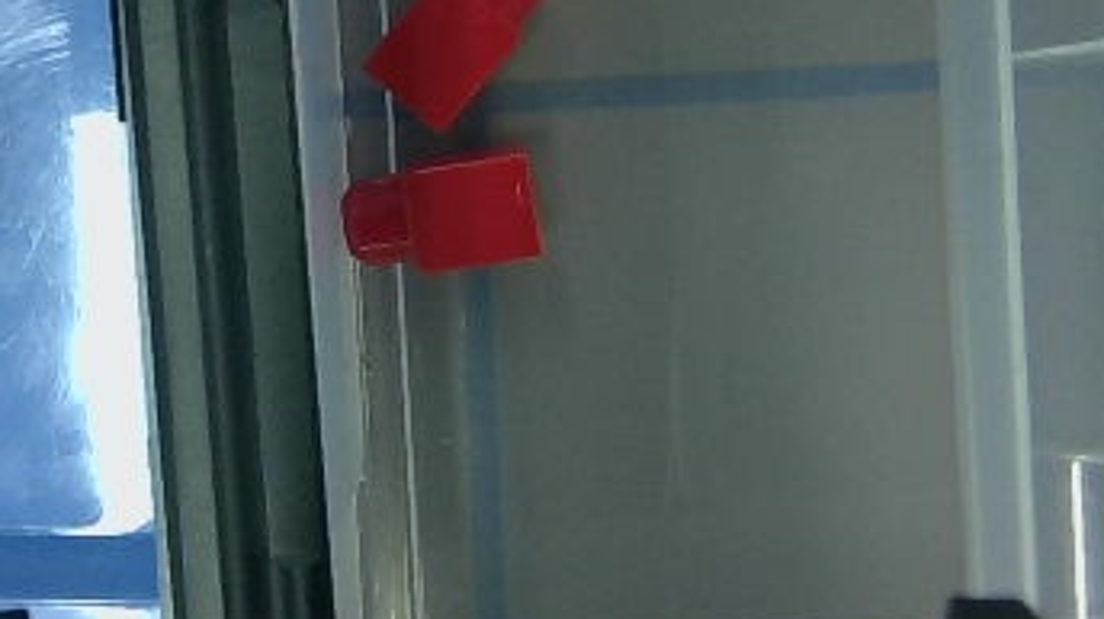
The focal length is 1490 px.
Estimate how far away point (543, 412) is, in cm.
46.9
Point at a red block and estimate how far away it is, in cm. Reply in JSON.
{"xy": [460, 210], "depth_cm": 42.6}
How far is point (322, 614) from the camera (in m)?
0.300
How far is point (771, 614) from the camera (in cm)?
47.1
